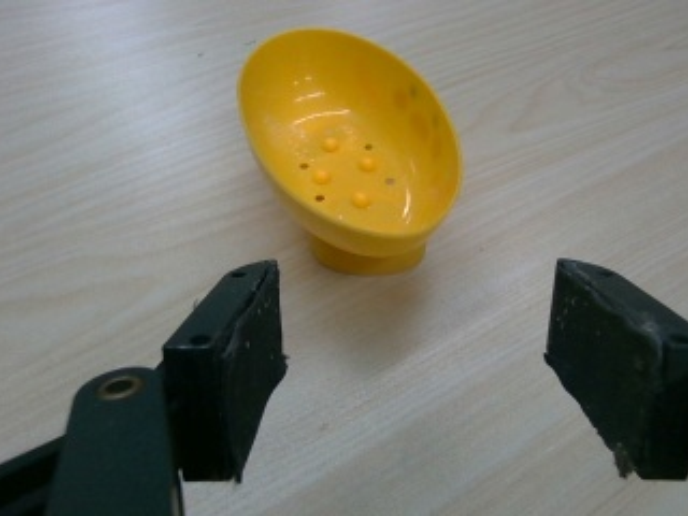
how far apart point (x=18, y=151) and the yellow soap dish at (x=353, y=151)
As the crow flies, point (x=18, y=151) to the yellow soap dish at (x=353, y=151) is 17.2 centimetres.
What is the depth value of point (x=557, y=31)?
In camera coordinates, point (x=557, y=31) has a depth of 32.6 centimetres.
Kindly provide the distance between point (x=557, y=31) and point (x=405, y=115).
Point (x=405, y=115) lies at a distance from point (x=557, y=31) of about 20.3 centimetres.
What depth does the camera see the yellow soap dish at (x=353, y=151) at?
Looking through the camera, the yellow soap dish at (x=353, y=151) is about 21.1 centimetres away.
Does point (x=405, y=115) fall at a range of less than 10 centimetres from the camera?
No.
